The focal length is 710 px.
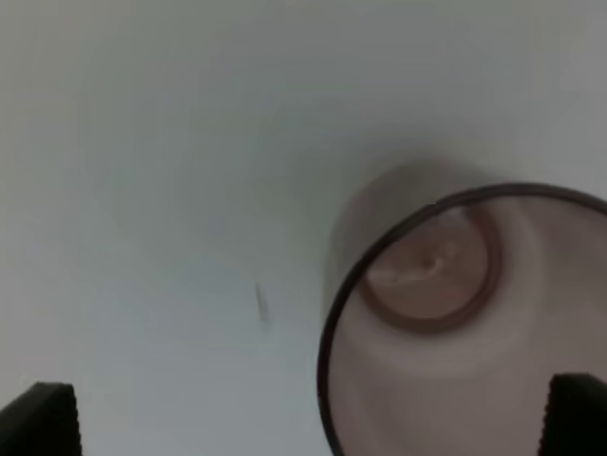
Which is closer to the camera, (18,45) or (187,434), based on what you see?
(18,45)

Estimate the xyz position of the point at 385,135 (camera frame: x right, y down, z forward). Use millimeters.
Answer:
(26, -29, 223)

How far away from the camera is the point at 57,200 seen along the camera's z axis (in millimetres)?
227

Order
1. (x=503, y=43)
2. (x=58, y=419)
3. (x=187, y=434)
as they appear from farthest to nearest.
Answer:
(x=187, y=434) → (x=503, y=43) → (x=58, y=419)

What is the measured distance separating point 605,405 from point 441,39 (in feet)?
0.46

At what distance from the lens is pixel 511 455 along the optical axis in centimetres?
18.3

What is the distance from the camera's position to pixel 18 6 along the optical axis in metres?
0.22

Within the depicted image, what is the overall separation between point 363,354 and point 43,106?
0.419 ft

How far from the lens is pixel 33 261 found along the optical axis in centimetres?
23.1

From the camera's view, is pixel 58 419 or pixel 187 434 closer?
pixel 58 419

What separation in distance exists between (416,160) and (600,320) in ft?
0.26

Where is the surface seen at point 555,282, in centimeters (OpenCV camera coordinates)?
(8.0, 1.7, 22.9)

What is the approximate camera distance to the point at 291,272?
0.23 metres

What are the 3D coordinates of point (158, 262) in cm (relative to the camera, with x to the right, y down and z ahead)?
(-4.7, 1.1, 23.1)

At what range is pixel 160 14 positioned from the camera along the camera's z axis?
0.22 meters

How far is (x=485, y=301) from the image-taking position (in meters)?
0.23

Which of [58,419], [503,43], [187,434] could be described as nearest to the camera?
[58,419]

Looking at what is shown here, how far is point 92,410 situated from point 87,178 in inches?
3.05

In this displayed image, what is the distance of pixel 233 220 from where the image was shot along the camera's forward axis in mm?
228

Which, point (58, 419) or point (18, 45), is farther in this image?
point (18, 45)

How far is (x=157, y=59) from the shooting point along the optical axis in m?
0.22

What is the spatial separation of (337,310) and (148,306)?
0.11 m

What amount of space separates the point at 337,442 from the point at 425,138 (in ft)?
0.38
